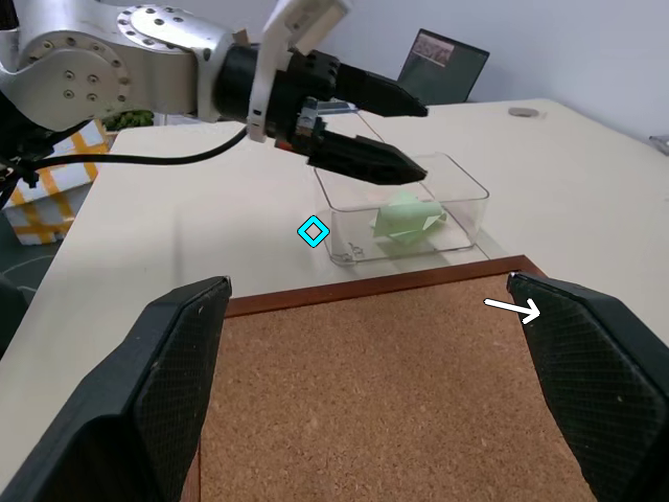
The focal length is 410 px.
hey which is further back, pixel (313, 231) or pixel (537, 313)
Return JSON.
{"value": "pixel (313, 231)"}

